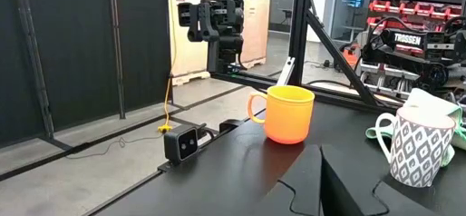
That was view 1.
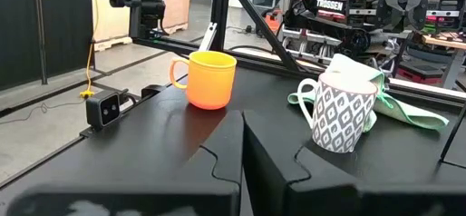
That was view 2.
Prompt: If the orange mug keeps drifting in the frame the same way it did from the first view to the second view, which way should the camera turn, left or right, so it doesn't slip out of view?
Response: Left.

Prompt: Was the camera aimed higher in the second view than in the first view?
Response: No.

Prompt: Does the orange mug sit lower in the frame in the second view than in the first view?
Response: No.

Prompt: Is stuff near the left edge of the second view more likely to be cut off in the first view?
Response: No.

